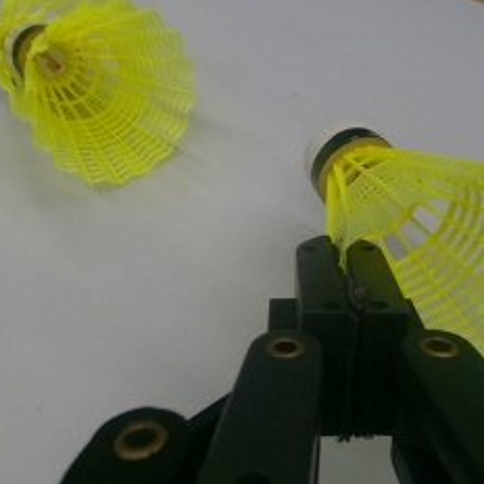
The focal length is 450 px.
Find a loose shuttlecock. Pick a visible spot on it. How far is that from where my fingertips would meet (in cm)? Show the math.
Where the fingertips would meet: pixel (330, 278), depth ≈ 11.2 cm
Loose shuttlecock: pixel (94, 82), depth ≈ 18.6 cm
Ahead = object depth − fingertip depth = 18.6 − 11.2 = 7.4 cm
Right of the fingertips ≈ -9.1 cm
Down from the fingertips ≈ -7.5 cm
Total distance = √(ahead² + right² + down²) = √(7.4² + (-9.1)² + (-7.5)²) = 13.9 cm
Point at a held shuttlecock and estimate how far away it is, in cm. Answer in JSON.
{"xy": [449, 238], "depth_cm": 15.5}
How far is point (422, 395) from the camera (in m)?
0.064
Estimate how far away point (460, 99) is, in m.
0.241
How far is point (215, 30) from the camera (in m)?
0.260
